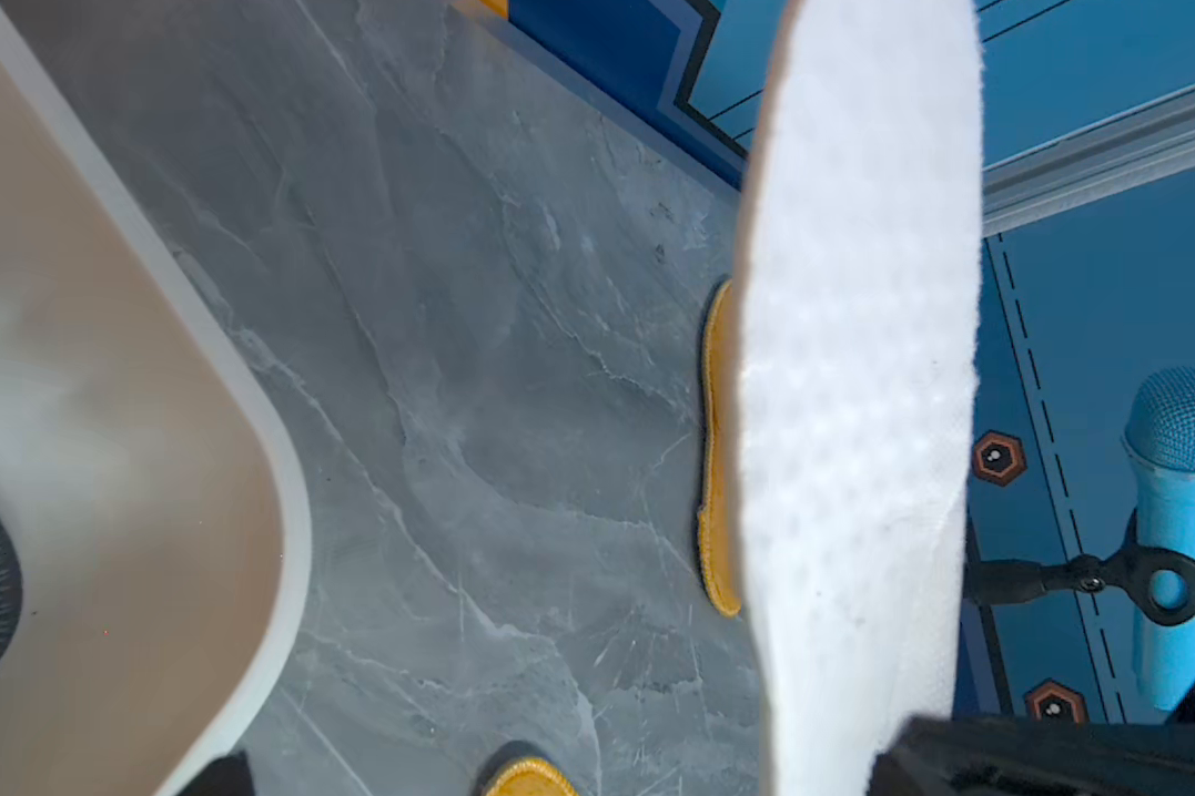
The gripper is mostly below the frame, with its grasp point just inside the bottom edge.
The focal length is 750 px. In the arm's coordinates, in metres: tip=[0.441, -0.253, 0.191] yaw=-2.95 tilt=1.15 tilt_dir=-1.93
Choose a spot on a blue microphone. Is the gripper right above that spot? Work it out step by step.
Blue microphone: pixel (1185, 432)
Where the gripper would land: (72, 761)
Offset right in the image: about 0.351 m
Offset up in the image: about 0.123 m
Image right, in the arm's axes = (cos(yaw), sin(yaw)) = (cos(-2.95), sin(-2.95)) = (-0.982, -0.190)
Image up, in the arm's axes = (-sin(yaw), cos(yaw)) = (0.190, -0.982)
Move = offset right * image right + offset up * image up = 0.351 * (-0.982, -0.190) + 0.123 * (0.190, -0.982) = (-0.321, -0.187) m
Target = tip + move = (0.441, -0.253) + (-0.321, -0.187) = (0.120, -0.440) m
Length of the move = sqrt((-0.321)^2 + (-0.187)^2) = 0.371 m
Lined up (within 0.02 m)? 0.371 >= 0.02, so no
